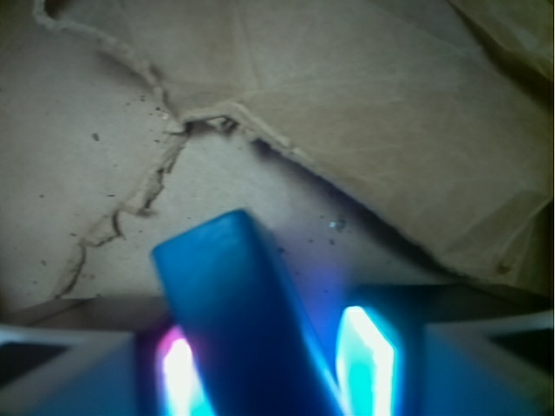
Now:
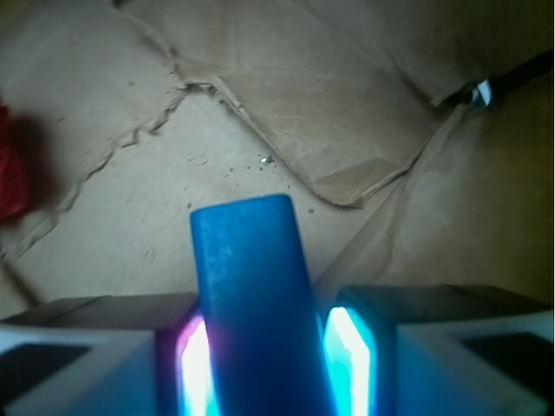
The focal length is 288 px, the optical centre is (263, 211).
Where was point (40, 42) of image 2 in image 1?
out of view
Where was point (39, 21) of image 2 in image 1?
out of view
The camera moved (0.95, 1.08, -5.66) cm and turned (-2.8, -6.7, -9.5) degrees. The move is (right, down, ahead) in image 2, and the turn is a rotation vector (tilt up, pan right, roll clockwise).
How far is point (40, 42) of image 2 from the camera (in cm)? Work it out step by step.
In image 1: out of view, so can't triangulate
Depth by eye ≈ 12.6 cm
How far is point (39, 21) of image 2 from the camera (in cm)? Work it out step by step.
In image 1: out of view, so can't triangulate
Depth by eye ≈ 12.5 cm
